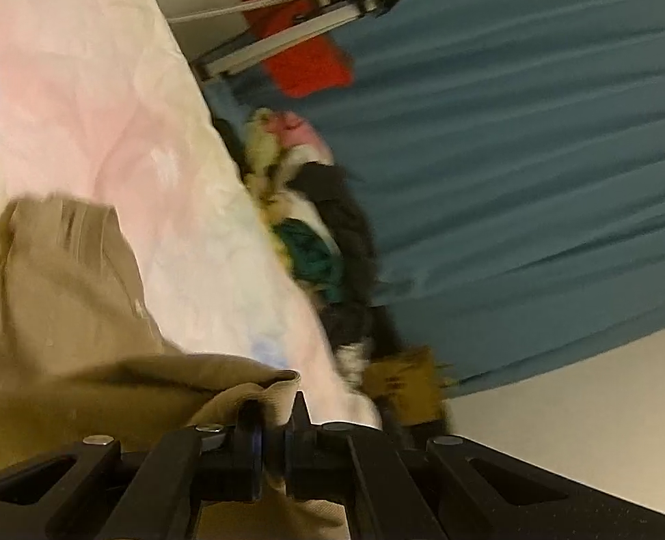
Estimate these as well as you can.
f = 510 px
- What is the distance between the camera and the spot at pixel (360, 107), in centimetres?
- Roughly 176.3 cm from the viewpoint.
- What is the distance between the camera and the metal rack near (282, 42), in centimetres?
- Roughly 116.6 cm from the viewpoint.
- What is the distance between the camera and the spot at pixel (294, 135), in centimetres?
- Roughly 156.5 cm from the viewpoint.
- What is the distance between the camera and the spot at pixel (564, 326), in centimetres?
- Roughly 216.7 cm from the viewpoint.
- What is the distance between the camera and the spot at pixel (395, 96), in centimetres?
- Roughly 174.0 cm from the viewpoint.
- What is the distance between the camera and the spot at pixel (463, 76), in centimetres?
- Roughly 169.0 cm from the viewpoint.
